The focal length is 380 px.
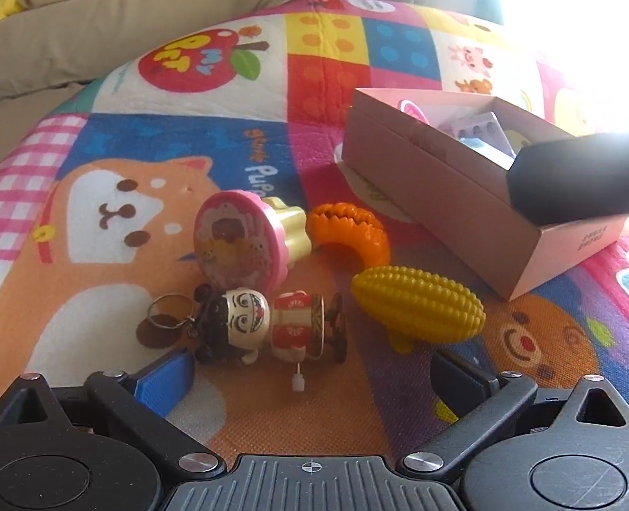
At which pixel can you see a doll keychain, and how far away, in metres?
(258, 324), 0.148 metres

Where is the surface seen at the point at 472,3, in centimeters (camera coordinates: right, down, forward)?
(50.2, -79.8, 94.1)

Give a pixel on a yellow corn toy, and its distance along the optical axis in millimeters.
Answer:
(418, 306), 163 millimeters

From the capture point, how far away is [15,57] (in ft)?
2.52

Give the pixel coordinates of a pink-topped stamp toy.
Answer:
(237, 239)

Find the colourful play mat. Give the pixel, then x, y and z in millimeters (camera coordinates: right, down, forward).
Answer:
[115,239], at (-127, -11, 220)

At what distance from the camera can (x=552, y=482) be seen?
1.82 inches

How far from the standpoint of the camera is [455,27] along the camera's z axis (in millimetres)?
472

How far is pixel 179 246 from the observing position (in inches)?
8.71

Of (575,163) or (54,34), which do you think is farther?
(54,34)

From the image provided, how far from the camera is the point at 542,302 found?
8.18 inches

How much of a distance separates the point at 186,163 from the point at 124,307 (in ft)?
0.52

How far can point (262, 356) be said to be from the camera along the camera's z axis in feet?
0.54

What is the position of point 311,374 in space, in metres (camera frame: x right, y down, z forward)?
(-0.001, 0.052, 0.161)

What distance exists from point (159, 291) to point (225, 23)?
0.39m

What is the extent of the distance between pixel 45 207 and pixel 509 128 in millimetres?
439

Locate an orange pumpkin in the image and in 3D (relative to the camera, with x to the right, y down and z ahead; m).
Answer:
[349, 233], at (0.019, -0.012, 0.205)

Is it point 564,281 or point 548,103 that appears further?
point 548,103

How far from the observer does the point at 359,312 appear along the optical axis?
192 millimetres

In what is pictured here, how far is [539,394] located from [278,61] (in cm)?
40.2

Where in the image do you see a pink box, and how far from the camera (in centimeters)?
(437, 187), 23.8 centimeters

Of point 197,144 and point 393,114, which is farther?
point 197,144

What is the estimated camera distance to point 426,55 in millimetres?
438
